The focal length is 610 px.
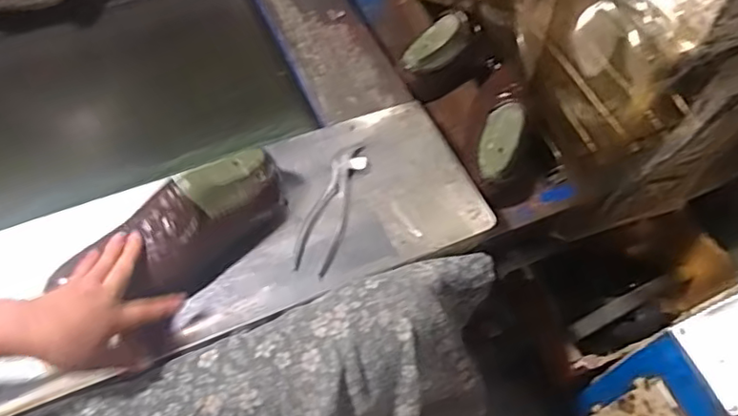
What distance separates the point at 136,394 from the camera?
0.602 m

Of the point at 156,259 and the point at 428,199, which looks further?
the point at 428,199

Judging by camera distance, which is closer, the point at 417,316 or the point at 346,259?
the point at 417,316

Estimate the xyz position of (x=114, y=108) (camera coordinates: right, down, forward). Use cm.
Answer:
(-37.9, -14.9, 90.8)

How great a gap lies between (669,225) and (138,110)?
1101mm

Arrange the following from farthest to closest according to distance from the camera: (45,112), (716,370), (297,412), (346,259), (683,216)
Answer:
1. (683,216)
2. (45,112)
3. (716,370)
4. (346,259)
5. (297,412)

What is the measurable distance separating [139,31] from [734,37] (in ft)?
2.636

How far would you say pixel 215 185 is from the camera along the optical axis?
0.668 metres

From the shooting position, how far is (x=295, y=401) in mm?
607

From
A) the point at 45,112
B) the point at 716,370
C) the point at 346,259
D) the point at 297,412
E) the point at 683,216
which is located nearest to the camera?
the point at 297,412

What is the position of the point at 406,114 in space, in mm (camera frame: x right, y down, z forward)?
(52, -129, 833)

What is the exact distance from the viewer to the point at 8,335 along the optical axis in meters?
0.496

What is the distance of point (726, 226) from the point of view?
4.315 ft

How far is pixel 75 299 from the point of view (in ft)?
1.858

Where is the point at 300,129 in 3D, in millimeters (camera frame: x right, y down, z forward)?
(-93, -107, 829)

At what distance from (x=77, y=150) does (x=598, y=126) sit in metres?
0.786

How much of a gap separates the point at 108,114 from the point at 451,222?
536 mm

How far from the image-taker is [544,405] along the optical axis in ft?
3.790

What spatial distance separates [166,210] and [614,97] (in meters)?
0.569

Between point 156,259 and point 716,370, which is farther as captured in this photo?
point 716,370

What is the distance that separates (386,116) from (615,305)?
64.0cm

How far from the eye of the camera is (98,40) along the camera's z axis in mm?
937

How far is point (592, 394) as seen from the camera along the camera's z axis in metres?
1.071
